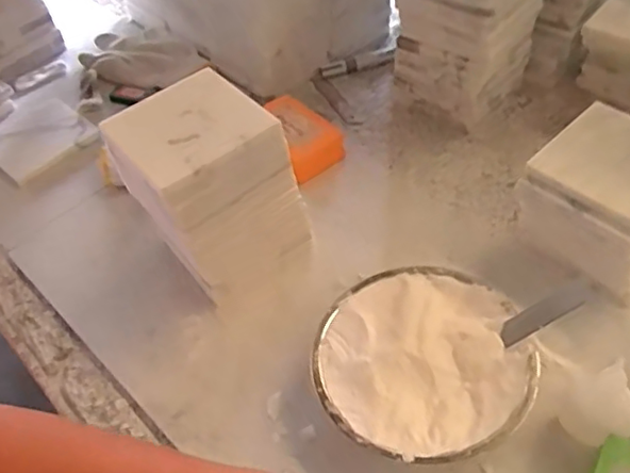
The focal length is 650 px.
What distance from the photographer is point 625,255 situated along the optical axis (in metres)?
0.463

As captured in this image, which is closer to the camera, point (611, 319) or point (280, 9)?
point (611, 319)

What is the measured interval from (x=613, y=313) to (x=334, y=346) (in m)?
0.221

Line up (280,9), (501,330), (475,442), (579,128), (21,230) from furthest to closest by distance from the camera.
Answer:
(280,9), (21,230), (579,128), (501,330), (475,442)

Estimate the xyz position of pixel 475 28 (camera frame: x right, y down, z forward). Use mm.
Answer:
(145, -188, 584)

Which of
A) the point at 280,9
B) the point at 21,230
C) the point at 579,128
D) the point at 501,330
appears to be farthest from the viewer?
the point at 280,9

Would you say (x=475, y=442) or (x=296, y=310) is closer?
(x=475, y=442)

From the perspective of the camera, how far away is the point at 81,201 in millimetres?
662

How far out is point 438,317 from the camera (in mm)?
458

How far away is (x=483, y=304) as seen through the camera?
0.472m

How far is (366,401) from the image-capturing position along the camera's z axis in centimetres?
43.0

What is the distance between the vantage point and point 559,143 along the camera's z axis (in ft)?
1.667

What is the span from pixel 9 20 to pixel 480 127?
0.573 meters

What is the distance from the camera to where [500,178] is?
61.6 centimetres

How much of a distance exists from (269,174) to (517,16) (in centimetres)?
30.2

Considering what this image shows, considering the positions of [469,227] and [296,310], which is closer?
[296,310]

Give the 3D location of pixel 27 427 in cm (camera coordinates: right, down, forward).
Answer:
(-14.9, 9.9, 33.8)

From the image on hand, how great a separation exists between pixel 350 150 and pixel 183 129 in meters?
0.238

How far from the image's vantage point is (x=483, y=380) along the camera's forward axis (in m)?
0.441

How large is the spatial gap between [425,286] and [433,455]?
0.127 m

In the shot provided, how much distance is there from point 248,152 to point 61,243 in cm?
25.8

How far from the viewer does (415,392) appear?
43.2 cm

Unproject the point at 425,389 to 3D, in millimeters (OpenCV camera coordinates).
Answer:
(74, 103, 433)
